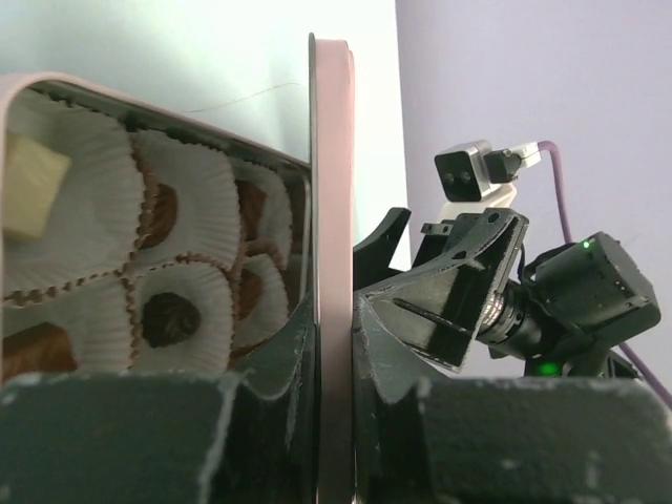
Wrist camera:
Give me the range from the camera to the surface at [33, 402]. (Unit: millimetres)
34 mm
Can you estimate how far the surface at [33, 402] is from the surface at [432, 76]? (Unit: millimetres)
644 mm
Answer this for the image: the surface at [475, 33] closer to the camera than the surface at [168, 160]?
nope
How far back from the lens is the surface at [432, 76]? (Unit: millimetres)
594 mm
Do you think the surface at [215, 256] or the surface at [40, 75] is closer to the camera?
the surface at [40, 75]
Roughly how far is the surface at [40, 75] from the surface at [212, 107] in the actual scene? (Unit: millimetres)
138 mm
